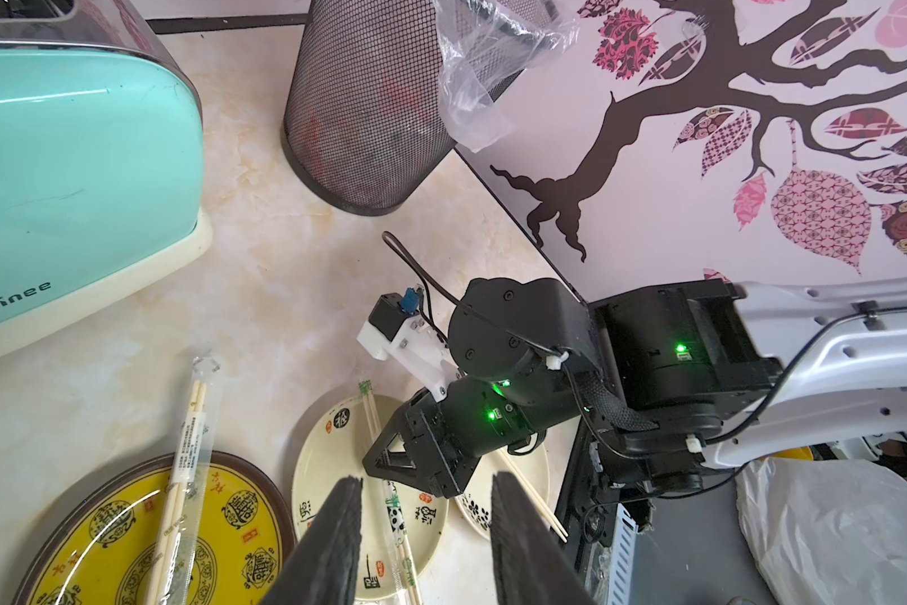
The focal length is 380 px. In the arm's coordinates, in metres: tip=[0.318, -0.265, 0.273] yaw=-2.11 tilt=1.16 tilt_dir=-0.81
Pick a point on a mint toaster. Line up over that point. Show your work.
Mint toaster: at (42, 111)
Spot straight below the gripper: (240, 543)
Error right in the picture ≈ -0.149 m
Error up in the picture ≈ 0.137 m
Picture right, in the arm's axes = (cos(yaw), sin(yaw)) = (cos(-2.11), sin(-2.11)) = (-0.513, -0.858)
Picture up, in the arm's axes = (-sin(yaw), cos(yaw)) = (0.858, -0.513)
Move = error right · picture right + error up · picture up = -0.149 · (-0.513, -0.858) + 0.137 · (0.858, -0.513) = (0.194, 0.058) m
Goal = tip + move = (0.318, -0.265) + (0.194, 0.058) = (0.512, -0.207) m
Distance to move = √(0.194² + 0.058²) = 0.202 m
Lined up already (within 0.02 m)? 0.202 ≥ 0.02, so no
